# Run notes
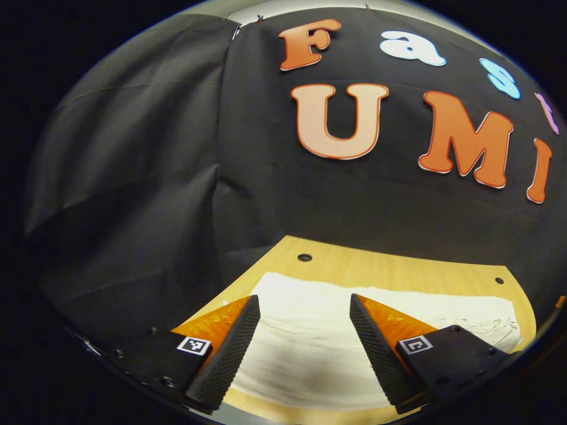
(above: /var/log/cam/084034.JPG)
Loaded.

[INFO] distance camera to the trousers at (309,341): 32 centimetres
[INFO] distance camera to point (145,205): 53 centimetres
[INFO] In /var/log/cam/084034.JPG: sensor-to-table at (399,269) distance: 59 centimetres
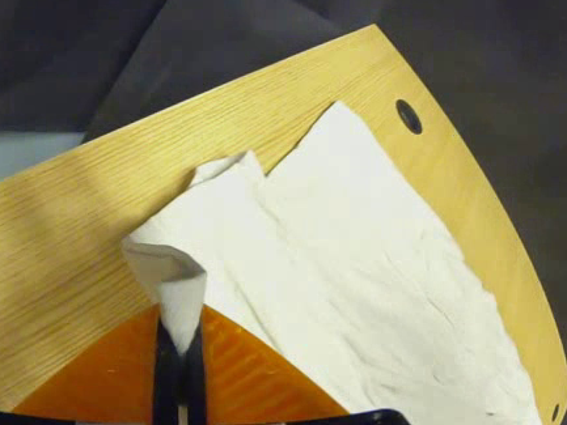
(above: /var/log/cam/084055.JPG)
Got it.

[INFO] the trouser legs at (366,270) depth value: 36 centimetres
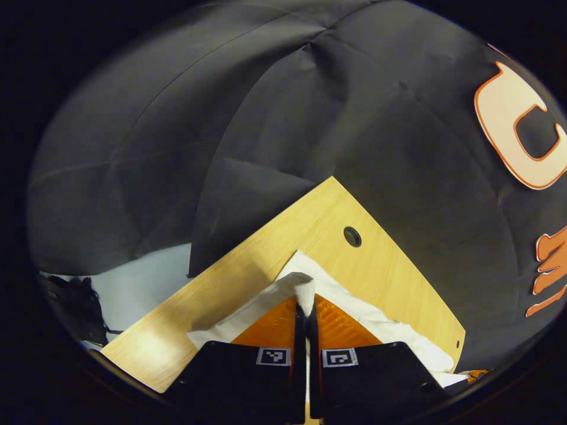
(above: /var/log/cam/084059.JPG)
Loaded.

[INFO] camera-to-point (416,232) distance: 43 centimetres
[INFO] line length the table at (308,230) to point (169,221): 51 centimetres
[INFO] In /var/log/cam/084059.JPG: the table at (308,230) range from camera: 36 centimetres
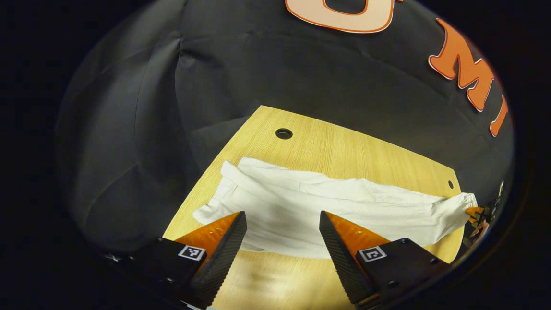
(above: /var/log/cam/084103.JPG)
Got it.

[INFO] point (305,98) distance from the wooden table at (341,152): 18 centimetres
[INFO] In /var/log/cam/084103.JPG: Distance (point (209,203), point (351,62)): 41 centimetres
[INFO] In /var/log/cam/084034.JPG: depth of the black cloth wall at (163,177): 56 centimetres
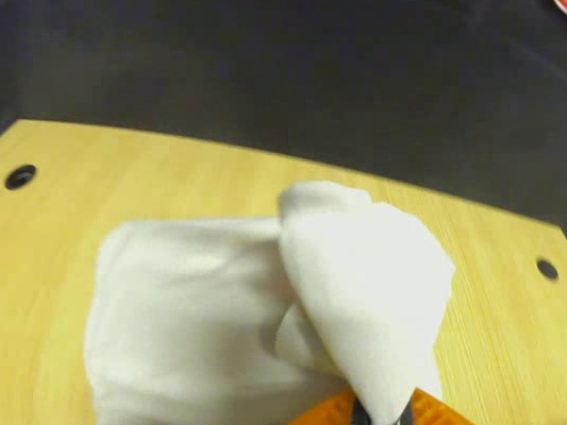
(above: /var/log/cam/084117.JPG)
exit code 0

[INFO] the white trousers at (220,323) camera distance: 19 centimetres
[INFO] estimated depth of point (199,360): 18 centimetres
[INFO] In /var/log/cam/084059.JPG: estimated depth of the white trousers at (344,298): 28 centimetres
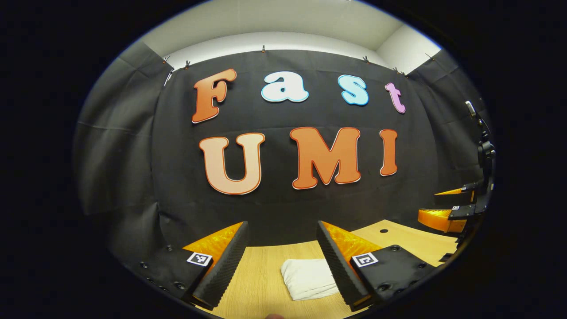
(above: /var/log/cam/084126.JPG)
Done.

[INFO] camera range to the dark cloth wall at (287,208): 54 centimetres
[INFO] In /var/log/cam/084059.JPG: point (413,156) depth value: 33 centimetres
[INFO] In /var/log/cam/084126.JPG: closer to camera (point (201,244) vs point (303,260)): point (201,244)
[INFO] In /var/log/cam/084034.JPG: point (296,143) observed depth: 63 centimetres
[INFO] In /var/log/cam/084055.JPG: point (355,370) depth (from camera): 30 centimetres
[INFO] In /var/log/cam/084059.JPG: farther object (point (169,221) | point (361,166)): point (169,221)
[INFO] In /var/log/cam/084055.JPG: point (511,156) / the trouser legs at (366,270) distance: 46 centimetres
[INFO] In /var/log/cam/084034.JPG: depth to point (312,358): 28 centimetres
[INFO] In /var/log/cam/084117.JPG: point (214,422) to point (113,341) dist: 9 centimetres
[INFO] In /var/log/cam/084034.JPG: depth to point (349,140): 54 centimetres
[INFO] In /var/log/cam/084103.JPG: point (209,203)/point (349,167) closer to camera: point (209,203)
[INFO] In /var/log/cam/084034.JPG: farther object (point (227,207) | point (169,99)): point (227,207)
